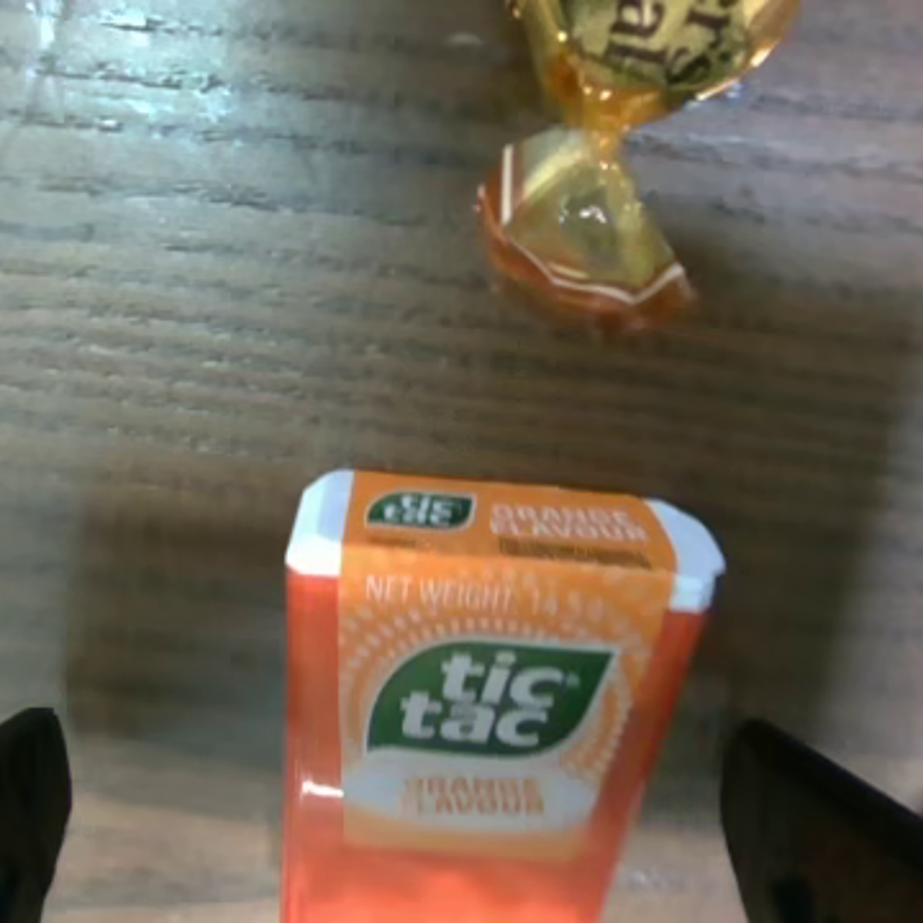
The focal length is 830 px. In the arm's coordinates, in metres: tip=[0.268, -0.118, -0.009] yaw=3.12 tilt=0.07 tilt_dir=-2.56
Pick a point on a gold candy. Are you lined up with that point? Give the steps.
Gold candy: at (631, 55)
Spot straight below the gripper: (379, 771)
Offset right in the image ≈ 0.019 m
Offset up in the image ≈ 0.073 m
Image right, in the arm's axes = (cos(yaw), sin(yaw)) = (cos(3.12), sin(3.12)) = (-1.000, 0.022)
Image up, in the arm's axes = (-sin(yaw), cos(yaw)) = (-0.022, -1.000)
Move = offset right × image right + offset up × image up = 0.019 × (-1.000, 0.022) + 0.073 × (-0.022, -1.000) = (-0.021, -0.073) m
Goal = tip + move = (0.268, -0.118) + (-0.021, -0.073) = (0.247, -0.191) m
Length of the move = √((-0.021)² + (-0.073)²) = 0.076 m
Lined up (within 0.02 m)? 0.076 ≥ 0.02, so no
